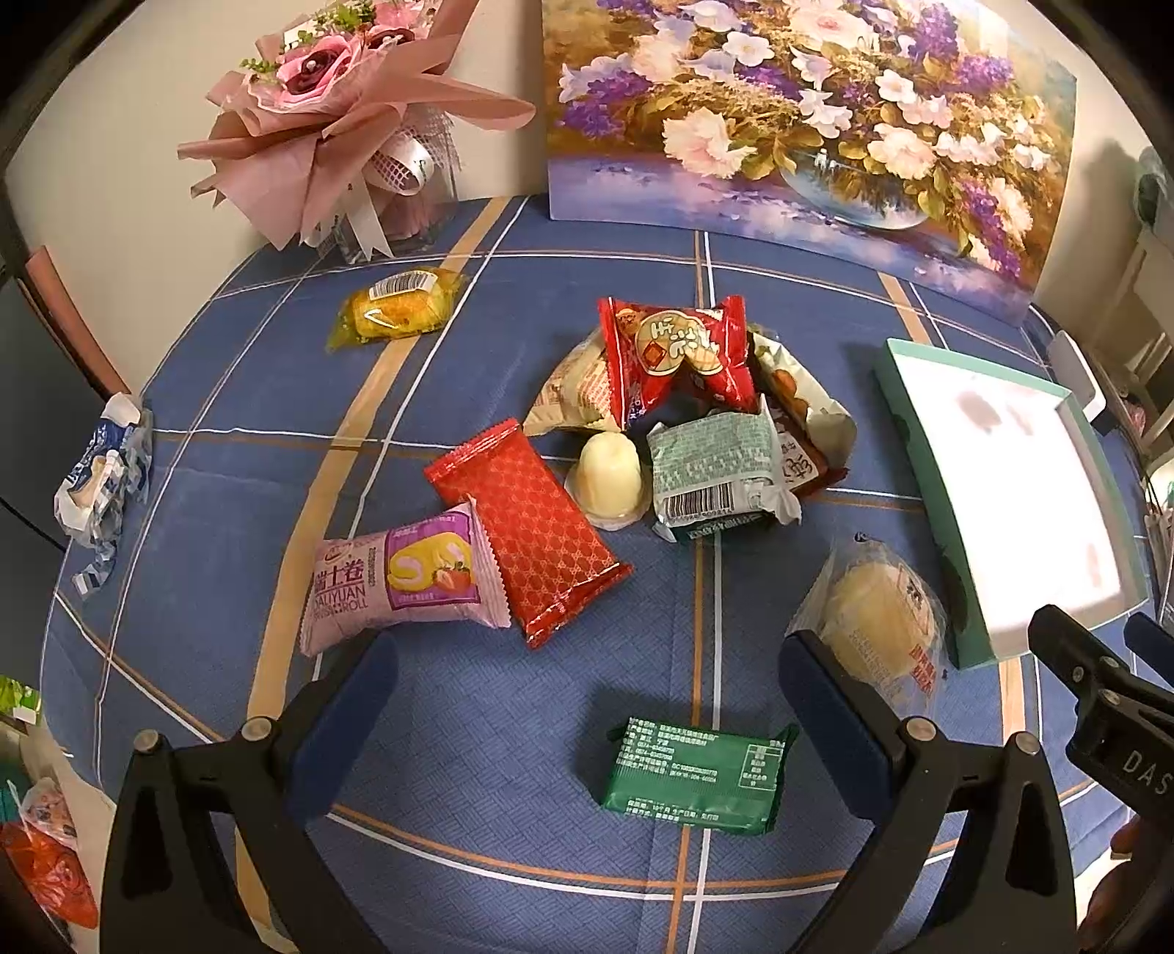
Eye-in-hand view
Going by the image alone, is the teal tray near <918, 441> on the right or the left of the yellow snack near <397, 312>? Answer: Right
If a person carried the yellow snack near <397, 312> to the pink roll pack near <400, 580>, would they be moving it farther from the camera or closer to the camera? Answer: Closer
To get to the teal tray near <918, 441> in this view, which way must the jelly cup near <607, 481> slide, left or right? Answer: Right
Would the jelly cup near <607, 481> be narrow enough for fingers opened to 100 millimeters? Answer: Yes
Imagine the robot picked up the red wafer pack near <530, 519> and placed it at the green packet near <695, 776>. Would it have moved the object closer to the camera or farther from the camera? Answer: Closer
